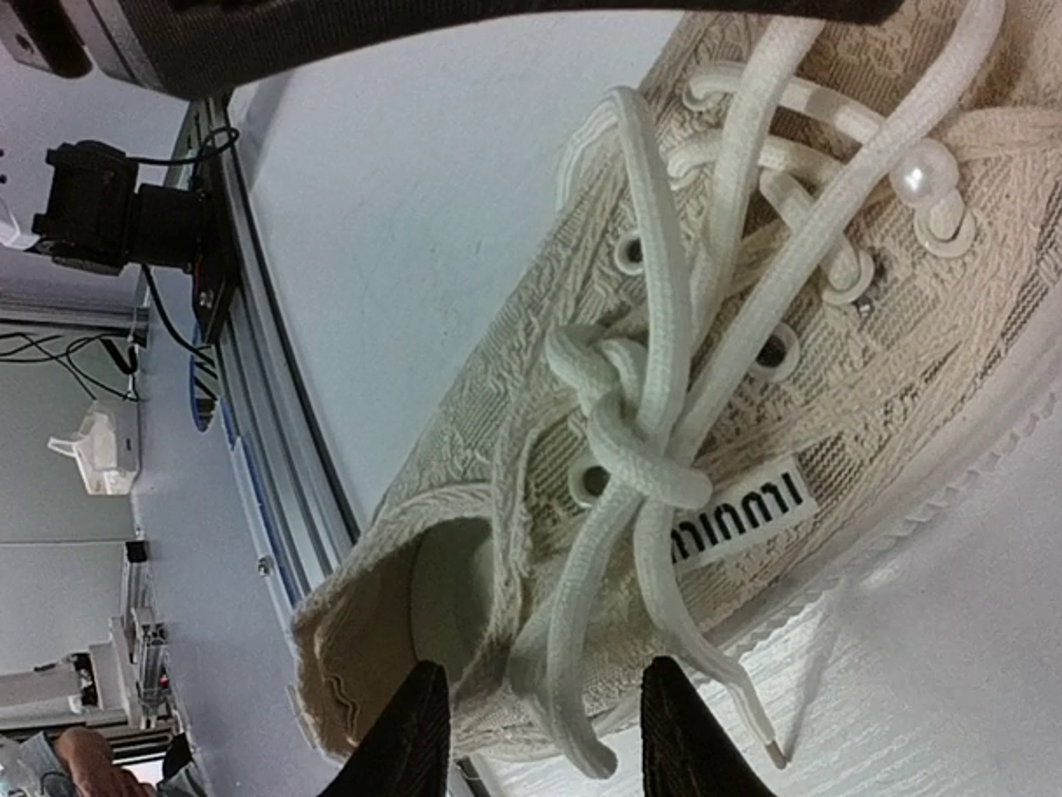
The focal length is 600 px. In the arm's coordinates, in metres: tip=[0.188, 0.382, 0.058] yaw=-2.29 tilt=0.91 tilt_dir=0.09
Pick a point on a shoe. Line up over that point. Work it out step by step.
Shoe: pixel (758, 343)
Going straight down, the gripper lands at: (559, 680)
Error right in the image ≈ 0.035 m
Error up in the image ≈ 0.053 m
Image right, in the arm's axes = (cos(yaw), sin(yaw)) = (cos(-2.29), sin(-2.29)) = (-0.659, -0.752)
Image up, in the arm's axes = (-sin(yaw), cos(yaw)) = (0.752, -0.659)
Move = error right × image right + error up × image up = 0.035 × (-0.659, -0.752) + 0.053 × (0.752, -0.659) = (0.017, -0.061) m
Goal = tip + move = (0.188, 0.382) + (0.017, -0.061) = (0.205, 0.321) m
Length of the move = √(0.017² + (-0.061)²) = 0.063 m
Lined up to begin with (within 0.02 m)? 0.063 ≥ 0.02, so no
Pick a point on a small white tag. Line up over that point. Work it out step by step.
Small white tag: pixel (771, 500)
Going straight down, the gripper lands at: (559, 680)
Error right in the image ≈ 0.034 m
Error up in the image ≈ 0.032 m
Image right, in the arm's axes = (cos(yaw), sin(yaw)) = (cos(-2.29), sin(-2.29)) = (-0.659, -0.752)
Image up, in the arm's axes = (-sin(yaw), cos(yaw)) = (0.752, -0.659)
Move = error right × image right + error up × image up = 0.034 × (-0.659, -0.752) + 0.032 × (0.752, -0.659) = (0.002, -0.047) m
Goal = tip + move = (0.188, 0.382) + (0.002, -0.047) = (0.190, 0.335) m
Length of the move = √(0.002² + (-0.047)²) = 0.047 m
Lined up to begin with (within 0.02 m)? 0.047 ≥ 0.02, so no
